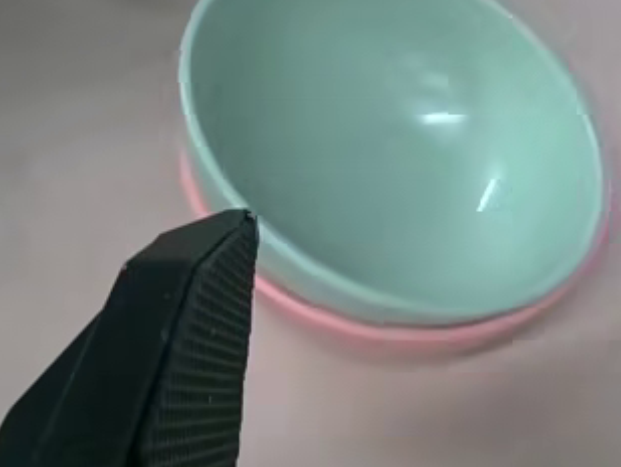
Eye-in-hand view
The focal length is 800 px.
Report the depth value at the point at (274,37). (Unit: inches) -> ~10.6 in.
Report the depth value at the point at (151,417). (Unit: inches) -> ~2.5 in.
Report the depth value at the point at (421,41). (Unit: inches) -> ~11.4 in.
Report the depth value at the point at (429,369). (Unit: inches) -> ~10.5 in.
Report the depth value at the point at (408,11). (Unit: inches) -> ~11.2 in.
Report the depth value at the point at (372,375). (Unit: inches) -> ~10.4 in.
